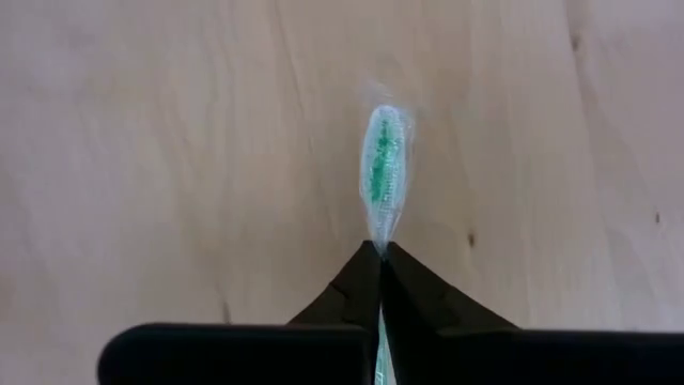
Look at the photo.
<question>Need to know how much deeper point (496, 264) is than point (405, 263). Give it in cm.</question>
<answer>3.2 cm</answer>
<question>What's the camera's distance to point (350, 241) (cm)?</question>
<answer>11.5 cm</answer>
<question>Q: distance between point (133, 255) and point (111, 134) (cm)?</question>
<answer>3.9 cm</answer>
<question>Kindly provide the distance between point (77, 134) and point (405, 263). Give it in cm.</question>
<answer>10.7 cm</answer>
